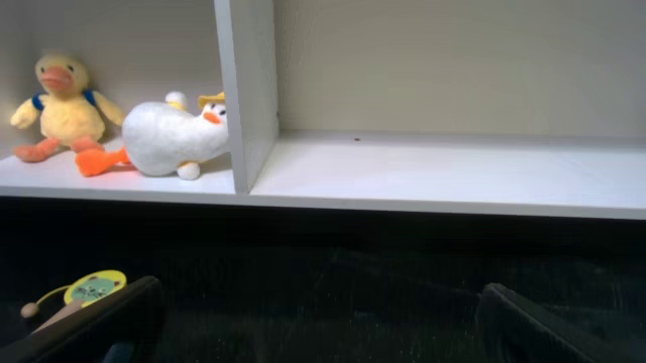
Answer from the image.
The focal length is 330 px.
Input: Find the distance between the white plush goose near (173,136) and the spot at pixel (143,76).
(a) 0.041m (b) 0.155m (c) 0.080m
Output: (b)
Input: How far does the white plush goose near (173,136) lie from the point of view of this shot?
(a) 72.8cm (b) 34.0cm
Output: (b)
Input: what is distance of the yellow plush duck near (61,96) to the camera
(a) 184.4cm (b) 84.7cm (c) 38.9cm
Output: (c)
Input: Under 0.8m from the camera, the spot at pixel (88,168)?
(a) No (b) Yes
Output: (b)
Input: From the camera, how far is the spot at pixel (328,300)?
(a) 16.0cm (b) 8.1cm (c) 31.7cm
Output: (c)
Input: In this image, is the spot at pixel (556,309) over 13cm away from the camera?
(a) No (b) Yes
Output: (b)
